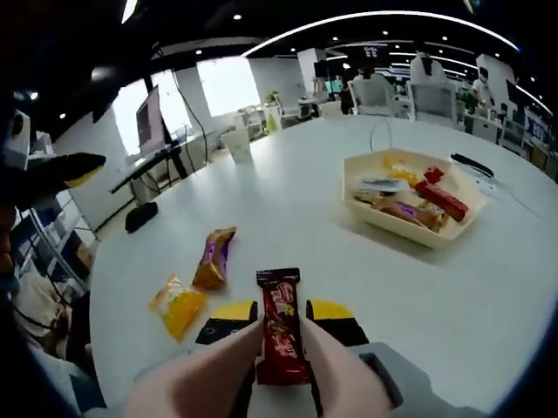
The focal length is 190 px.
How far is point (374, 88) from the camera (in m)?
1.337
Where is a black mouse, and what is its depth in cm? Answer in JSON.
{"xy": [142, 217], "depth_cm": 32.8}
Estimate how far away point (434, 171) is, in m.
0.207
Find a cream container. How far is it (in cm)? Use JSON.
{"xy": [417, 232], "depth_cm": 13.1}
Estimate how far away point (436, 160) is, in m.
0.214
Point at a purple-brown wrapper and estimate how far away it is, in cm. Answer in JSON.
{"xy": [214, 258], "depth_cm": 17.2}
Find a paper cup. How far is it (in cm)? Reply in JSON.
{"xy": [237, 144], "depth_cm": 44.6}
